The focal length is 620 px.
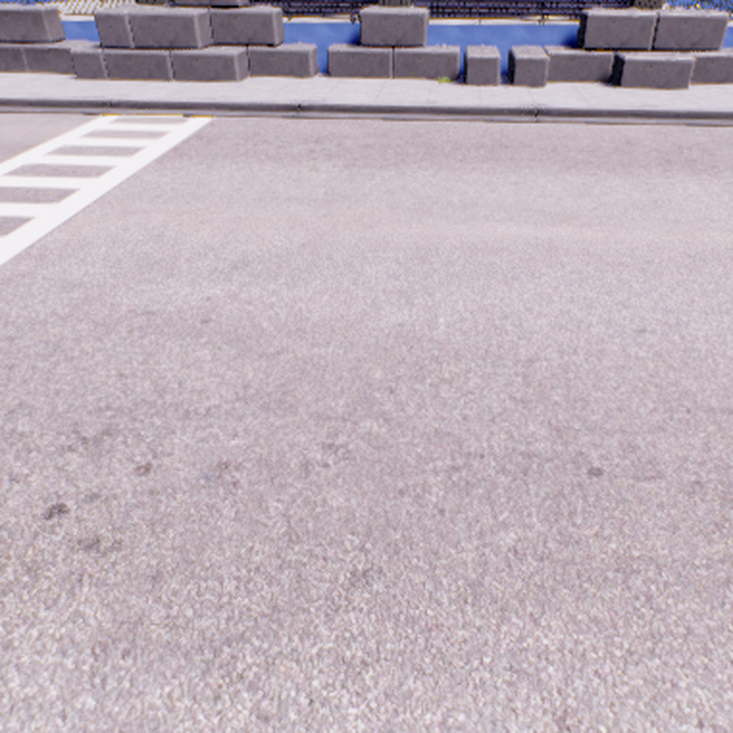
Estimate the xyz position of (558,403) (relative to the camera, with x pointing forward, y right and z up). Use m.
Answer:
(5.65, 1.81, -0.34)

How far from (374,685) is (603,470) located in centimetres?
251

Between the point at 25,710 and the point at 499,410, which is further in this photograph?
the point at 499,410

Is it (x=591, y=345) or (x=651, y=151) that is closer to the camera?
(x=591, y=345)

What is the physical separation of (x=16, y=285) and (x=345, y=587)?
6.27 metres

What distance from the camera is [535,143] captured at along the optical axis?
13288 mm

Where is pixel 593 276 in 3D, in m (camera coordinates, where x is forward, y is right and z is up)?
(7.82, 2.98, 1.18)

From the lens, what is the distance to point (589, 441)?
5.20m

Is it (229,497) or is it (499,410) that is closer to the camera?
(229,497)

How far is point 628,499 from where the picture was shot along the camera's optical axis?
4638 mm

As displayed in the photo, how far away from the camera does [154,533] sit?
4.56 m

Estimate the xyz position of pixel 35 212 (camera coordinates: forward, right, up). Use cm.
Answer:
(1020, -527, 248)

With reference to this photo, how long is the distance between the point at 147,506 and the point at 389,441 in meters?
1.97

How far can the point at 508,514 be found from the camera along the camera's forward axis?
180 inches

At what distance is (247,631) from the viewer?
12.7 ft

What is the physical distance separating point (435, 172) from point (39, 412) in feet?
27.4

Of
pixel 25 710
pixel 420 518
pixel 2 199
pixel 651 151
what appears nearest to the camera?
pixel 25 710

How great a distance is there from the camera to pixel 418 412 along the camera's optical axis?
5612 mm

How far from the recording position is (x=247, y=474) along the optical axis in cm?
504

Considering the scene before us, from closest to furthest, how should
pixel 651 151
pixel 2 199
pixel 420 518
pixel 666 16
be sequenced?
pixel 420 518, pixel 2 199, pixel 651 151, pixel 666 16

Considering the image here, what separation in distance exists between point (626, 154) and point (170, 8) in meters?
14.1

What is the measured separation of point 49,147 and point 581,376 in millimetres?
12627

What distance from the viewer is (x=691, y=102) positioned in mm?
15368
